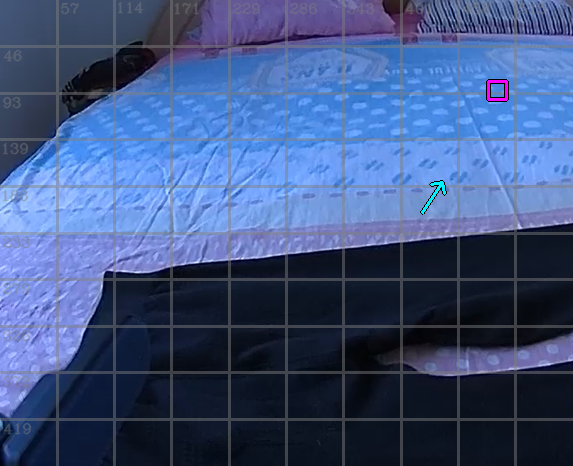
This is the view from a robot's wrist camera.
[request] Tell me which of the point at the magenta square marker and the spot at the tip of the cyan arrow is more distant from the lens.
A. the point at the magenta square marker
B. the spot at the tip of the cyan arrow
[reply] A
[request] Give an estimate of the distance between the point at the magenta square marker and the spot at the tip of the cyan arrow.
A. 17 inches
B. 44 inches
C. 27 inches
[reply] A
